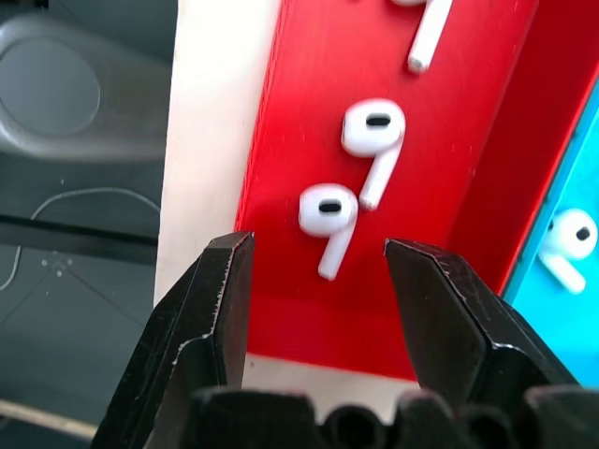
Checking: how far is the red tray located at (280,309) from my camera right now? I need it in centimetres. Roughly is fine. 12 centimetres
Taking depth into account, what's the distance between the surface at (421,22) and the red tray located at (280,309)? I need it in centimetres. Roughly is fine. 9 centimetres
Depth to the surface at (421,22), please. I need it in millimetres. 101 millimetres
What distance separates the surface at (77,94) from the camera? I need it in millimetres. 218 millimetres
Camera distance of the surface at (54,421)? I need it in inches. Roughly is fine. 34 inches
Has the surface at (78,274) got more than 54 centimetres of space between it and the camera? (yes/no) Yes
